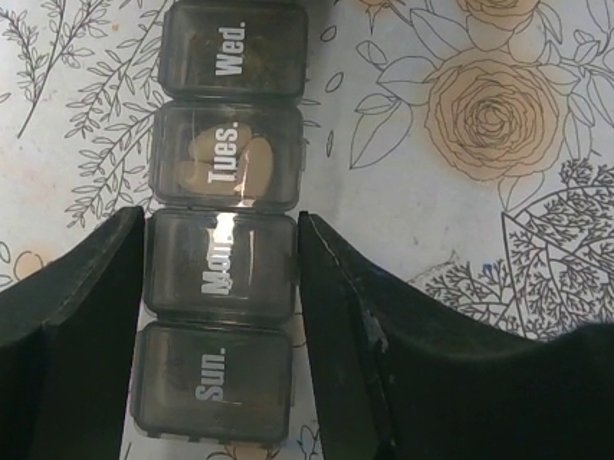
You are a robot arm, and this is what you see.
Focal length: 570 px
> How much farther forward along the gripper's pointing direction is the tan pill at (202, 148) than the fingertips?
1.3cm
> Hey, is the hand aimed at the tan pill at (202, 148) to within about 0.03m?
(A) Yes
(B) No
(A)
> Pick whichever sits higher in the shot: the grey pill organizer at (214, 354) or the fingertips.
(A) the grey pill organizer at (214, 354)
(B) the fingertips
(B)
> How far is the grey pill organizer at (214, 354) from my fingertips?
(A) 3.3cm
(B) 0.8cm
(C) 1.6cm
(A)
